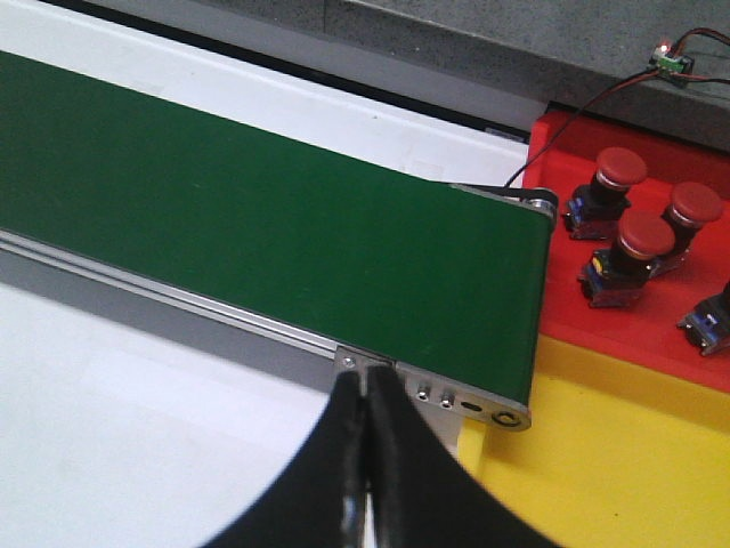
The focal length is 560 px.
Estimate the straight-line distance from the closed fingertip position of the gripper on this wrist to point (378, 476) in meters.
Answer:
0.030

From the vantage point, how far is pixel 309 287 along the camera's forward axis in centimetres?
33.8

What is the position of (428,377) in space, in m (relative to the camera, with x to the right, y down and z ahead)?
(0.037, 0.064, 0.311)

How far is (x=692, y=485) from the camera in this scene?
358 millimetres

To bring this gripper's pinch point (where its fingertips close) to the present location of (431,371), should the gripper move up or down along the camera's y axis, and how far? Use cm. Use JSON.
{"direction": "down", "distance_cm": 2.9}

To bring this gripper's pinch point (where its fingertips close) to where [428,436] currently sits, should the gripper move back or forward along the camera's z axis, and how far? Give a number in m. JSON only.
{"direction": "back", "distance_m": 0.031}

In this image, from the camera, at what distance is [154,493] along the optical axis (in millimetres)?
324

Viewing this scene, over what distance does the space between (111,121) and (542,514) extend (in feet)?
1.266

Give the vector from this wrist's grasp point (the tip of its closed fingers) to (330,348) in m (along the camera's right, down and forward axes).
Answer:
(-0.021, 0.018, 0.206)

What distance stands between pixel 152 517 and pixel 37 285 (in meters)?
0.186

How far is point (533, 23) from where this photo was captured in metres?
0.505

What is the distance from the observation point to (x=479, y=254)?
14.49 inches

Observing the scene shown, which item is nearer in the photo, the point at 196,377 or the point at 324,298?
the point at 324,298

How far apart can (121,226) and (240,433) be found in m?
0.147

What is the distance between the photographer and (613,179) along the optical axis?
1.396 ft

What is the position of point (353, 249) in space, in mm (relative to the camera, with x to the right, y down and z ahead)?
(-5, -7, 359)

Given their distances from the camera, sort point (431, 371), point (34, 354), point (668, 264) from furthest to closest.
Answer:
point (668, 264) > point (34, 354) > point (431, 371)

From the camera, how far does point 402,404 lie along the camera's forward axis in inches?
3.76

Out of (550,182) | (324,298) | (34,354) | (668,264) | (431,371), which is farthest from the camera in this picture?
(550,182)

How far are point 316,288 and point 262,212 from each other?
0.068 meters

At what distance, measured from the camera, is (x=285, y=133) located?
52.2cm

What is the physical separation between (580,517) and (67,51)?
592mm

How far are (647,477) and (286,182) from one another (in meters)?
0.302

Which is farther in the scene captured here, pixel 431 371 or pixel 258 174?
pixel 258 174

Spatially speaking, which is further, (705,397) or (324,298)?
(705,397)

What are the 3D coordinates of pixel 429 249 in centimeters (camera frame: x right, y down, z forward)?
(4.4, -0.7, 36.6)

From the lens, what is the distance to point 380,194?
0.390 m
